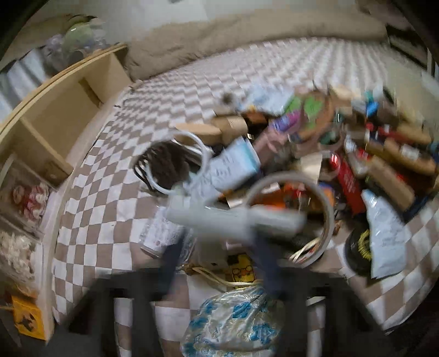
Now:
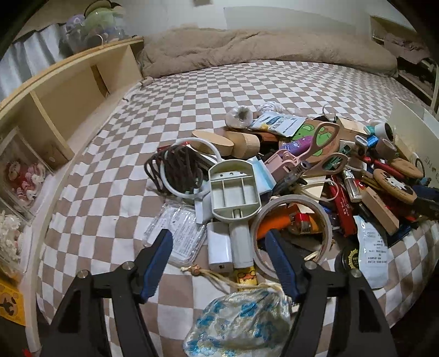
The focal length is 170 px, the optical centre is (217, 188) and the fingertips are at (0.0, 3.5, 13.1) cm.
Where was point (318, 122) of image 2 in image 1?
[307, 94]
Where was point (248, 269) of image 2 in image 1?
[243, 264]
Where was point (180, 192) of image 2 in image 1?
[167, 188]
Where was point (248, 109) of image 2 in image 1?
[232, 93]
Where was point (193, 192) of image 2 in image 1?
[182, 187]
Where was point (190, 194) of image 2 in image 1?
[178, 189]
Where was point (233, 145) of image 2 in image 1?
[220, 132]
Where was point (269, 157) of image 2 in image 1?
[256, 138]
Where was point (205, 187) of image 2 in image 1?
[193, 181]
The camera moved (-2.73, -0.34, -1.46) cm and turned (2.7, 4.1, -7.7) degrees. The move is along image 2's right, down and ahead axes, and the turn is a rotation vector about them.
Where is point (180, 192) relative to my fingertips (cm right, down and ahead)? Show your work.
Same point in image 1: (167, 188)
Lens distortion: small
With the camera's turn undone = (167, 188) rotated by (-2.7, -4.1, 7.7) degrees = (153, 188)
Shift in x = 153 - 180 = -27 px
Pixels from centre = 153 - 217 = -64 px
Depth = (focal length * move right - pixels from centre * move ahead) / shift = (170 * (-2.73) - (-64) * (-1.46)) / (-27) = (-464.1 - 93.44) / (-27) = -557.54 / (-27) = 20.6 cm
Right of the camera: about -4.7 cm
Down from the camera: about 0.4 cm
Offset = (right, down, depth) - fingertips = (-4.7, 0.4, 20.6) - (0.0, 3.5, 13.1) = (-4.7, -3.1, 7.5) cm
Between the fingers? no
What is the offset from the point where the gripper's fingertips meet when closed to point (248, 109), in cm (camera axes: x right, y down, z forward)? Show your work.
Same point in image 1: (232, 93)
Lens distortion: large, but it has little effect on this depth
With the camera's turn undone = (232, 93) rotated by (-2.7, -4.1, 7.7) degrees = (231, 106)
Shift in x = 231 - 248 = -17 px
Pixels from centre = 231 - 217 = 14 px
Depth = (focal length * move right - pixels from centre * move ahead) / shift = (170 * (-2.73) - 14 * (-1.46)) / (-17) = (-464.1 - (-20.44)) / (-17) = -443.66 / (-17) = 26.1 cm
Right of the camera: about 5.2 cm
Down from the camera: about -13.3 cm
Offset = (right, down, depth) - fingertips = (5.2, -13.3, 26.1) - (0.0, 3.5, 13.1) = (5.2, -16.8, 13.0) cm
Between the fingers? no
